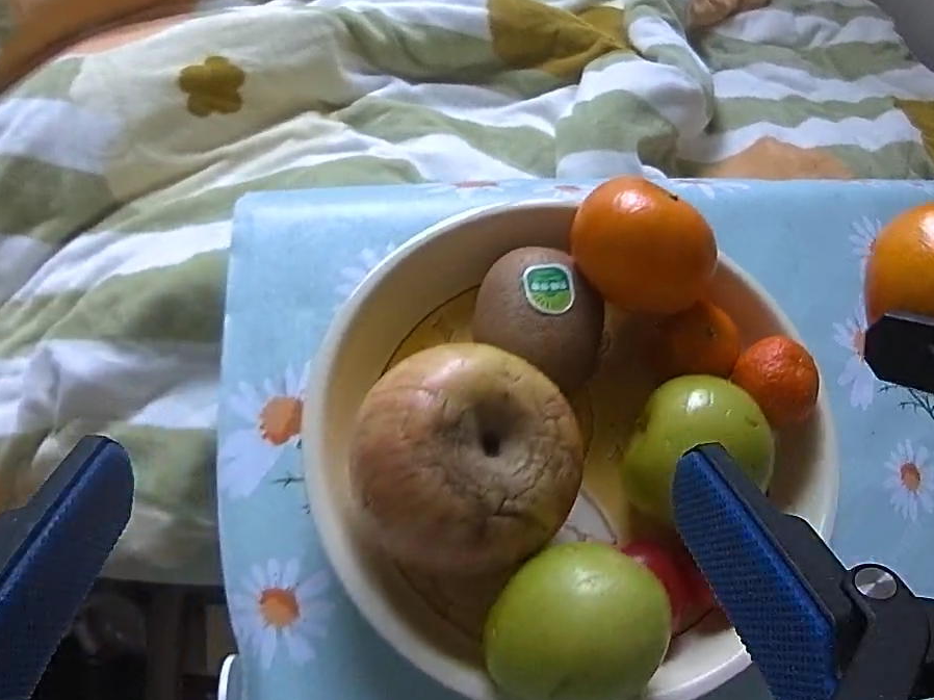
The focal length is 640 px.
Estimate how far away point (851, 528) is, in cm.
21.0
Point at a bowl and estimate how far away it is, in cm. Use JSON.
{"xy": [412, 302], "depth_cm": 25.0}
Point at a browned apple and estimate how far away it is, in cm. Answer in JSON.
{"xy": [464, 438], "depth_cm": 16.8}
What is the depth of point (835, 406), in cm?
24.6
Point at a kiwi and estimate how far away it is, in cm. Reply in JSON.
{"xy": [540, 311], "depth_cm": 22.2}
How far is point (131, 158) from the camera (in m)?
0.548
